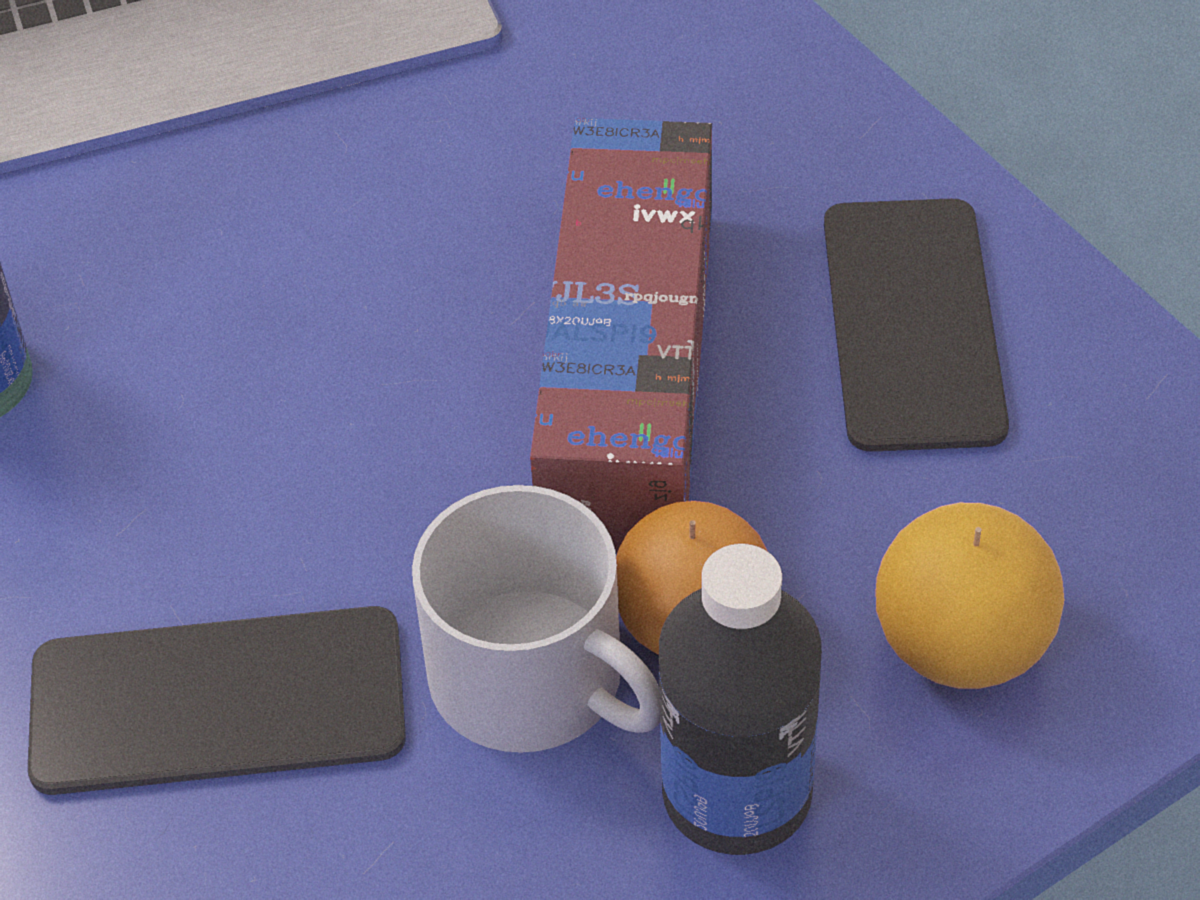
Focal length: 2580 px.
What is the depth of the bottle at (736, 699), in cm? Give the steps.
Actual span ≈ 6.2 cm
Edges: (660, 699), (818, 699)
Apparent span = 818 - 660 = 158 px
Distance = focal length · actual span / apparent span = 2580 · 6.2 / 158 = 101.2 cm
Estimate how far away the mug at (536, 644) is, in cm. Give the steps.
Actual span ≈ 11.3 cm
Edges: (508, 486), (554, 746)
Apparent span = √((554 - 508)² + (746 - 486)²) = 264 px
Distance = focal length · actual span / apparent span = 2580 · 11.3 / 264 = 110.4 cm
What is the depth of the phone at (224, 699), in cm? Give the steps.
Actual span ≈ 16.1 cm
Edges: (29, 719), (401, 681)
Apparent span = √((401 - 29)² + (719 - 681)²) = 374 px
Distance = focal length · actual span / apparent span = 2580 · 16.1 / 374 = 111.1 cm
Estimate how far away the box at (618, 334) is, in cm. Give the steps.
Actual span ≈ 7.0 cm
Edges: (547, 328), (701, 341)
Apparent span = √((701 - 547)² + (341 - 328)²) = 155 px
Distance = focal length · actual span / apparent span = 2580 · 7.0 / 155 = 116.5 cm
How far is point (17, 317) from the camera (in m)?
1.225
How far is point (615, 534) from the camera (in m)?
1.159
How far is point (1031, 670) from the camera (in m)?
1.124
